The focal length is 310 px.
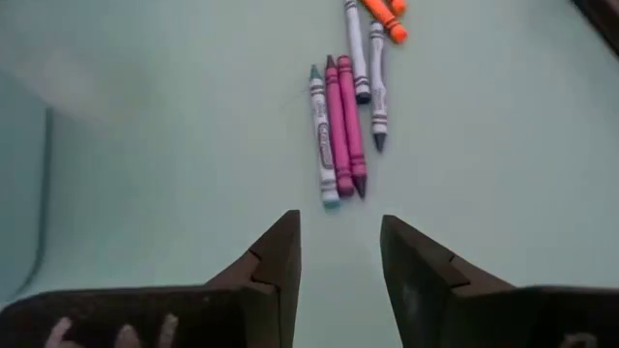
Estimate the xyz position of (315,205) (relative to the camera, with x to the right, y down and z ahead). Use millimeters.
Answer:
(1, 15, 166)

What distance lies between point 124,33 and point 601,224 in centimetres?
30.2

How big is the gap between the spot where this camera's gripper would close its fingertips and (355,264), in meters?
0.053

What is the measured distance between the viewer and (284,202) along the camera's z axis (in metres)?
0.169

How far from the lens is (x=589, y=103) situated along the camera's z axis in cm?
16.5

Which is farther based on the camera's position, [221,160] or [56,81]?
[56,81]

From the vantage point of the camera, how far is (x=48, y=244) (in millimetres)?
178

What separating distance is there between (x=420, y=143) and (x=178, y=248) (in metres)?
0.141

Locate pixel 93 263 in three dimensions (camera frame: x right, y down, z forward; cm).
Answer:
(-12.1, 4.7, 17.1)

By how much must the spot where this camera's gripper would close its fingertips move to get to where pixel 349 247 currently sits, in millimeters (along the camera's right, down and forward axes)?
(7, 17, 49)

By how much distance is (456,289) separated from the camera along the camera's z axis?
0.060 meters

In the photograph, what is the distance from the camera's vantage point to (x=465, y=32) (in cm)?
18.6

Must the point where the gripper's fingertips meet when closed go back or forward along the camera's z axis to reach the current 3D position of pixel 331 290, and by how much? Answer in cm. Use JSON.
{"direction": "forward", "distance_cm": 4.4}

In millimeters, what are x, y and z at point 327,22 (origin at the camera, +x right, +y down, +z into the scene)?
(8, -98, 200)

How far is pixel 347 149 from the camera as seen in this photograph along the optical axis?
17.0 cm

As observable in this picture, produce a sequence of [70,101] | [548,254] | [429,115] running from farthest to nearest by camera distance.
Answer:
[70,101] > [429,115] > [548,254]

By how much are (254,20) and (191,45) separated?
0.146ft

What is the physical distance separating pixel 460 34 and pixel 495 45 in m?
0.021

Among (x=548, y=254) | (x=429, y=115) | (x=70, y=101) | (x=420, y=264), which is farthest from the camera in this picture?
(x=70, y=101)

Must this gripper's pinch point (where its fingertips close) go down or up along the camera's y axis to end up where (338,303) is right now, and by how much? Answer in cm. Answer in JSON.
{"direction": "down", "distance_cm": 4.2}

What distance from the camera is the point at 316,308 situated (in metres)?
0.151

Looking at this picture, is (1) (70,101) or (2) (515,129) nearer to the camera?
(2) (515,129)

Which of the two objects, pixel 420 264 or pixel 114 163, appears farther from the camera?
pixel 114 163

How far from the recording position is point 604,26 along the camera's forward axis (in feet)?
0.566

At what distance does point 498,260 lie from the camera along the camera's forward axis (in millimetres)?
148

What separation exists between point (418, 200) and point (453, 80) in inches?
2.87

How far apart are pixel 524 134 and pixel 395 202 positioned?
77 mm
